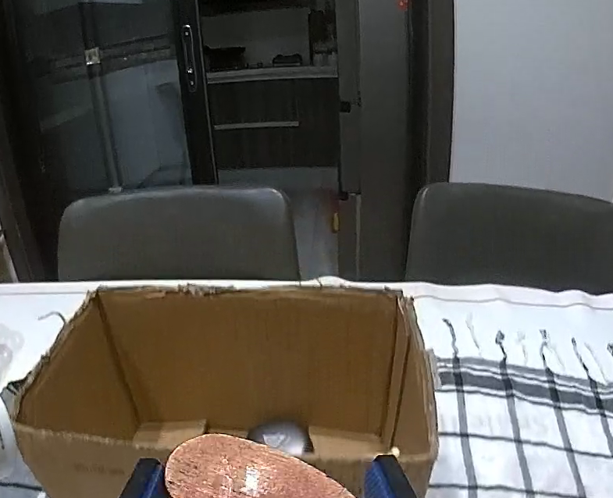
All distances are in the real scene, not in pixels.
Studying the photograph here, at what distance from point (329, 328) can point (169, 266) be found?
1.307 ft

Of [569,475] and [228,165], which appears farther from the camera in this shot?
[228,165]

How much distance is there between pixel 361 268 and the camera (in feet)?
5.948

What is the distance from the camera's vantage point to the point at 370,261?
1800 mm

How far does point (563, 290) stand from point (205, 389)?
1.767ft

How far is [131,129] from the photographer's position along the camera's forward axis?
1.506 meters

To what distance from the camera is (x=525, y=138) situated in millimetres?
1319

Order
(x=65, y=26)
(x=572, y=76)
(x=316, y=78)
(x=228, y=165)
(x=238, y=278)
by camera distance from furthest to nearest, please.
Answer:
(x=228, y=165) > (x=316, y=78) > (x=65, y=26) > (x=572, y=76) > (x=238, y=278)

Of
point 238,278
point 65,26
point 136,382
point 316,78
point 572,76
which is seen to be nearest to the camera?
point 136,382

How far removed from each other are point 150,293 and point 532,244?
547mm

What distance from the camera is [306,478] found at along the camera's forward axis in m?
0.098

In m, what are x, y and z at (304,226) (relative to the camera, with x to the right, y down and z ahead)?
(-0.012, -0.123, 2.647)

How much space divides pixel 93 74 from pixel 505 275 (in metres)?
1.389

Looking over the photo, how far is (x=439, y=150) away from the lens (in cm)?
136.4

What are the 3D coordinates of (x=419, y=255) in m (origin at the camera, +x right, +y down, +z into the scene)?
(0.158, 0.006, 0.662)

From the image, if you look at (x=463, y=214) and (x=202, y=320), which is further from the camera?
(x=463, y=214)

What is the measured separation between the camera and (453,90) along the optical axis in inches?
50.41

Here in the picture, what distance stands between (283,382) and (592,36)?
1400 mm

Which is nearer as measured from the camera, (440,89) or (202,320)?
(202,320)

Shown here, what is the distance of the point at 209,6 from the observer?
124.36 inches

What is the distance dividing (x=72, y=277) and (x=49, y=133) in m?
1.108

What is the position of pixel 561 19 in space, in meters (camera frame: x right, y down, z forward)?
(0.737, -0.699, 1.147)

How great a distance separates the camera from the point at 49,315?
59.1 cm
